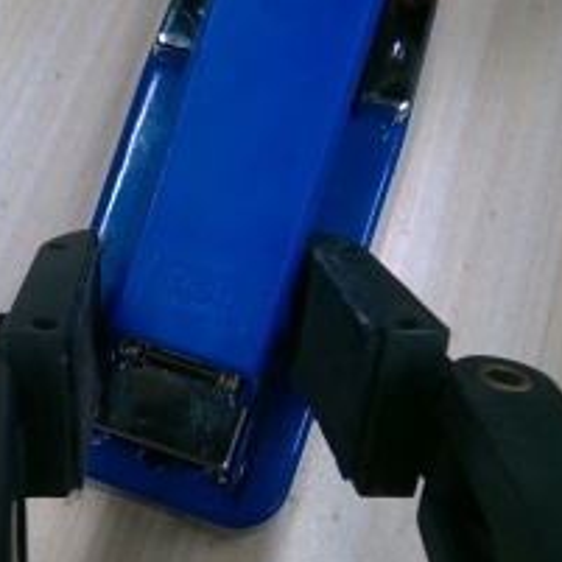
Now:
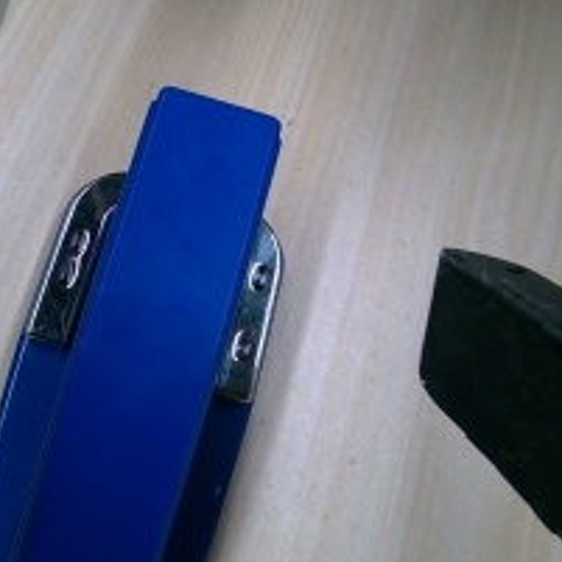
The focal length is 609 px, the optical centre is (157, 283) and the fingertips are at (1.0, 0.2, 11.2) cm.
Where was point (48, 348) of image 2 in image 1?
[172, 69]
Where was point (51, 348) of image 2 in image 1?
[175, 67]
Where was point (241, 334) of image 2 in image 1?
[399, 45]
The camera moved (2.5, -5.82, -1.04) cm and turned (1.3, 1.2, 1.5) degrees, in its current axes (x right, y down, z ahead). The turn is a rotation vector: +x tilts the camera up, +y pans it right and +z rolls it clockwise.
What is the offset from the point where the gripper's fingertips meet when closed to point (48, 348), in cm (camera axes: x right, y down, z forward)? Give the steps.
Match in image 1: (172, 69)
Lens distortion: small
Corrected for the turn = (172, 69) rotated by (-1.3, -1.2, -1.5) degrees = (154, 84)
Parallax in y = 84 - 348 = -264 px
Pixels from centre = 84 - 283 = -199 px
Depth = (focal length * move down - pixels from centre * move ahead) / parallax = (609 * (-5.82) - (-199) * (-1.04)) / (-264) = (-3544.38 - 206.96) / (-264) = -3751.34 / (-264) = 14.2 cm
Right of the camera = (x - centre x) * depth / focal length = (48 - 157) * 14.2 / 609 = -2.5 cm
Down from the camera = (y - centre y) * depth / focal length = (348 - 283) * 14.2 / 609 = 1.5 cm
From the fingertips = (right, down, depth) - fingertips = (-2.5, 1.5, 14.2) - (1.0, 0.2, 11.2) = (-3.5, 1.3, 3.0) cm
If I closed now, would that point be between the fingertips? no
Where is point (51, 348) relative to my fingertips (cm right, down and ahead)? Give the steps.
Match in image 1: (175, 67)
Lens distortion: small
Corrected for the turn = (175, 67) rotated by (-1.3, -1.2, -1.5) degrees = (157, 82)
Parallax in y = 82 - 348 = -266 px
Pixels from centre = 82 - 283 = -201 px
Depth = (focal length * move down - pixels from centre * move ahead) / parallax = (609 * (-5.82) - (-201) * (-1.04)) / (-266) = (-3544.38 - 209.04) / (-266) = -3753.42 / (-266) = 14.1 cm
Right of the camera = (x - centre x) * depth / focal length = (51 - 157) * 14.1 / 609 = -2.5 cm
Down from the camera = (y - centre y) * depth / focal length = (348 - 283) * 14.1 / 609 = 1.5 cm
From the fingertips = (right, down, depth) - fingertips = (-2.5, 1.5, 14.1) - (1.0, 0.2, 11.2) = (-3.5, 1.3, 2.9) cm
If I closed now, would that point be between the fingertips? no
